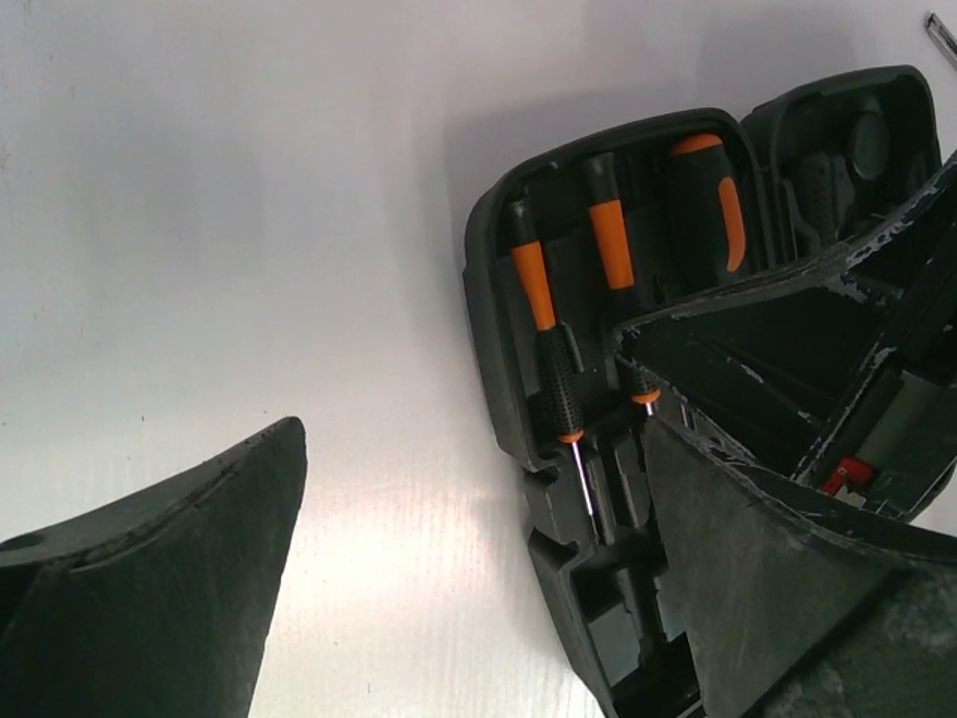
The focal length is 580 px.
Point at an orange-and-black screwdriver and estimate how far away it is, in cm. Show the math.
Pixel: (557, 370)
Endpoints: (517, 200), (593, 531)
Span in the image = √((593 - 517)² + (531 - 200)²) = 340 px
Actual span ≈ 13.3 cm
Distance from the camera = focal length · actual span / span in the image = 580 · 13.3 / 340 = 22.7 cm
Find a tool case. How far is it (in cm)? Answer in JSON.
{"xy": [829, 157], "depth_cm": 29.6}
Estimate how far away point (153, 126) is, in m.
0.17
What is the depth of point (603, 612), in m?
0.24
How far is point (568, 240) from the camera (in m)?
0.22
